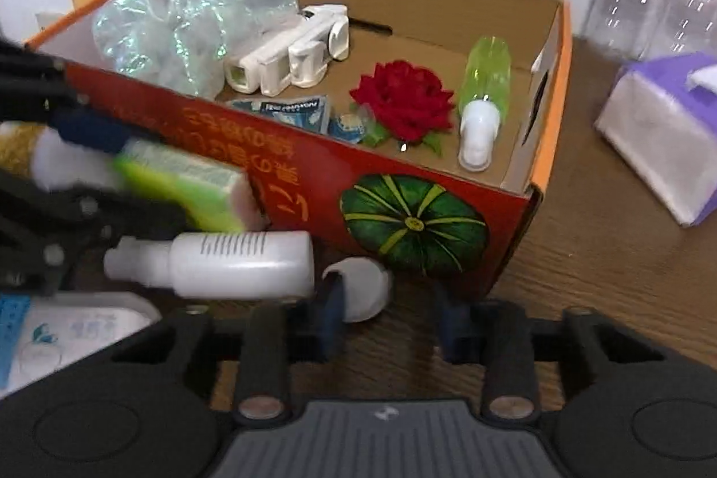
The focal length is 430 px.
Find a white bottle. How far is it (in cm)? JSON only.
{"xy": [239, 264], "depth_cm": 15.8}
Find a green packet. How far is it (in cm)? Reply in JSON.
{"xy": [188, 181], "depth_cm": 15.6}
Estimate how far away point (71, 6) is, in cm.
73.7
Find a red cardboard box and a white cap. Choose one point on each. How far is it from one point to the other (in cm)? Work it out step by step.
Red cardboard box: at (284, 135), depth ~ 14.7 cm
White cap: at (365, 286), depth ~ 16.6 cm
Gap in the image plane ~ 6.4 cm
Depth gap = 16.6 - 14.7 = 1.9 cm
Straight-line distance = sqrt(gap in the image plane**2 + depth gap**2) = sqrt(6.4**2 + 1.9**2) = 6.7 cm
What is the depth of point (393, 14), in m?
0.332
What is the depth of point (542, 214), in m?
0.216
